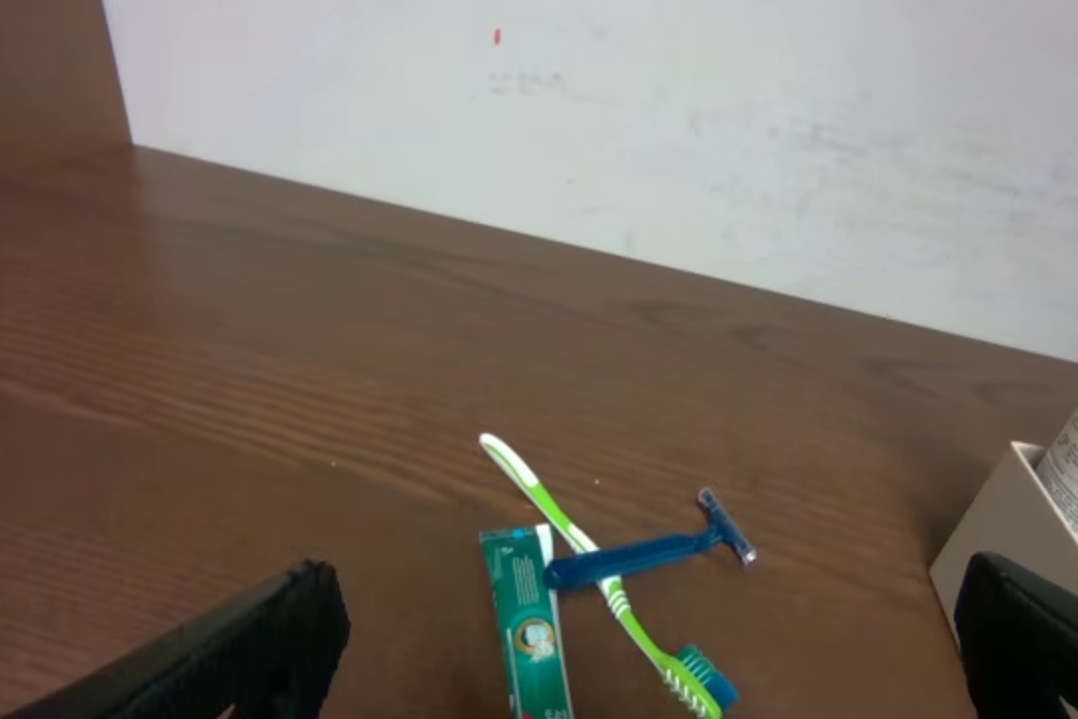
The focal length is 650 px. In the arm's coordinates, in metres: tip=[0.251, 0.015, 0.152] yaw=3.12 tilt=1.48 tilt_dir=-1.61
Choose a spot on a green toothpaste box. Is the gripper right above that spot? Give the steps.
Green toothpaste box: at (518, 548)
Going straight down, the gripper lands: below the picture
Error right in the picture ≈ -0.021 m
Error up in the picture ≈ 0.141 m
Picture right, in the arm's axes = (cos(yaw), sin(yaw)) = (cos(3.12), sin(3.12)) = (-1.000, 0.022)
Picture up, in the arm's axes = (-sin(yaw), cos(yaw)) = (-0.022, -1.000)
Move = error right × picture right + error up × picture up = -0.021 × (-1.000, 0.022) + 0.141 × (-0.022, -1.000) = (0.018, -0.141) m
Target = tip + move = (0.251, 0.015) + (0.018, -0.141) = (0.269, -0.126) m
Distance to move = √(0.018² + (-0.141)²) = 0.142 m
Lined up (within 0.02 m)? 0.142 ≥ 0.02, so no
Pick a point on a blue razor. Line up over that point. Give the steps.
Blue razor: at (579, 570)
Going straight down, the gripper lands: below the picture
Error right in the picture ≈ 0.007 m
Error up in the picture ≈ 0.131 m
Picture right, in the arm's axes = (cos(yaw), sin(yaw)) = (cos(3.12), sin(3.12)) = (-1.000, 0.022)
Picture up, in the arm's axes = (-sin(yaw), cos(yaw)) = (-0.022, -1.000)
Move = error right × picture right + error up × picture up = 0.007 × (-1.000, 0.022) + 0.131 × (-0.022, -1.000) = (-0.010, -0.131) m
Target = tip + move = (0.251, 0.015) + (-0.010, -0.131) = (0.241, -0.116) m
Distance to move = √((-0.010)² + (-0.131)²) = 0.131 m
Lined up to begin with (within 0.02 m)? 0.131 ≥ 0.02, so no
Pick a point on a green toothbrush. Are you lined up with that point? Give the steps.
Green toothbrush: at (691, 676)
Going straight down, the gripper lands: below the picture
Error right in the picture ≈ 0.056 m
Error up in the picture ≈ 0.090 m
Picture right, in the arm's axes = (cos(yaw), sin(yaw)) = (cos(3.12), sin(3.12)) = (-1.000, 0.022)
Picture up, in the arm's axes = (-sin(yaw), cos(yaw)) = (-0.022, -1.000)
Move = error right × picture right + error up × picture up = 0.056 × (-1.000, 0.022) + 0.090 × (-0.022, -1.000) = (-0.058, -0.089) m
Target = tip + move = (0.251, 0.015) + (-0.058, -0.089) = (0.193, -0.074) m
Distance to move = √((-0.058)² + (-0.089)²) = 0.106 m
Lined up (within 0.02 m)? 0.106 ≥ 0.02, so no
